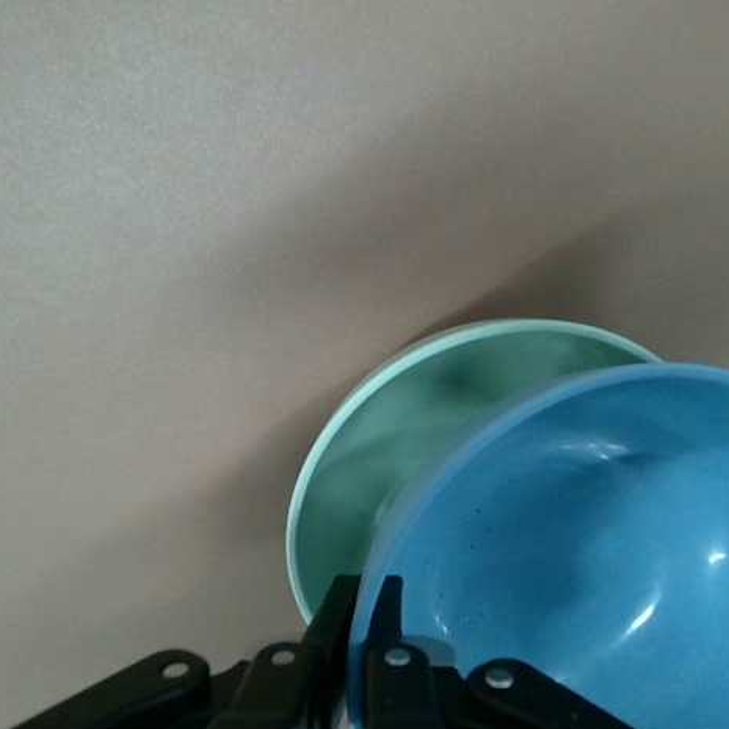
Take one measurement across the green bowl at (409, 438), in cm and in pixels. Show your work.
Real size ≈ 10.5 cm
Opposite edges: (286, 536), (574, 323)
Size in pixels = √((574 - 286)² + (536 - 323)²) = 358 px
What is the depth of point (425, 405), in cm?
19.7
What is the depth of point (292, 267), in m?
0.200
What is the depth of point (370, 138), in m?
0.190
